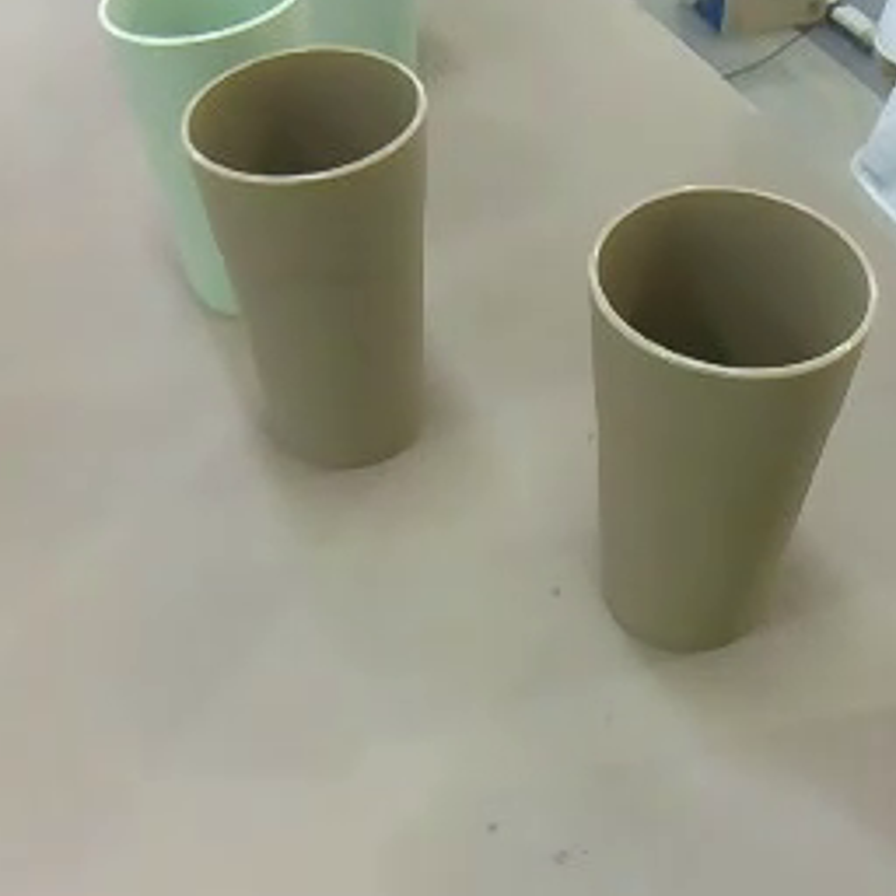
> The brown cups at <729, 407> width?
3.0 inches
